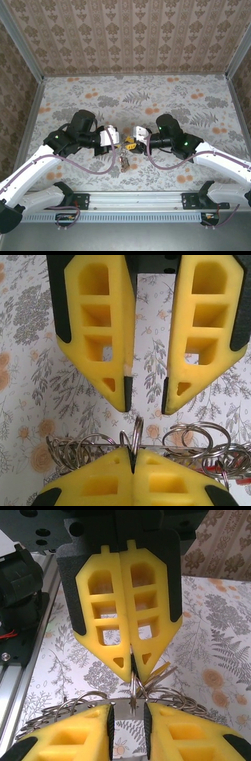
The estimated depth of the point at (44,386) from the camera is 38.5 cm.
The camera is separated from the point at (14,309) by 48.1 cm.
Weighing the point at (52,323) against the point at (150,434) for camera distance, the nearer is the point at (150,434).
